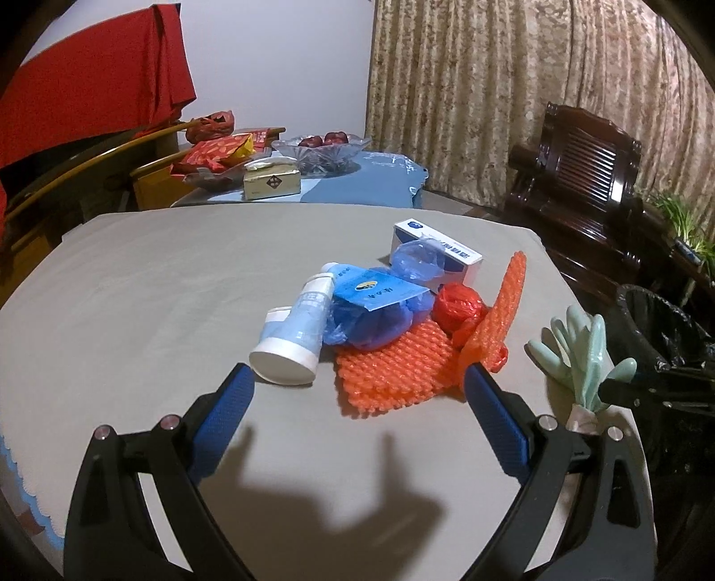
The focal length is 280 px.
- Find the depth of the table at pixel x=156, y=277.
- approx. 30.8 cm
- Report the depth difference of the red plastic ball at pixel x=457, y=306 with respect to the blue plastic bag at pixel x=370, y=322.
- approx. 3.0 cm
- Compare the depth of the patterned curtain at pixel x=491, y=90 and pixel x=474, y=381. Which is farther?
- the patterned curtain at pixel x=491, y=90
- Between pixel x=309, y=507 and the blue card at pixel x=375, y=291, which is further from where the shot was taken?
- the blue card at pixel x=375, y=291
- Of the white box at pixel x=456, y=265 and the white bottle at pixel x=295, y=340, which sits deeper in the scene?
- the white box
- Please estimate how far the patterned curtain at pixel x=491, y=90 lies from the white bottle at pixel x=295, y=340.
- approx. 219.5 cm
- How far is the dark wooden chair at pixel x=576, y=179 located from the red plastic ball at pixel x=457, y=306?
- approx. 170.0 cm
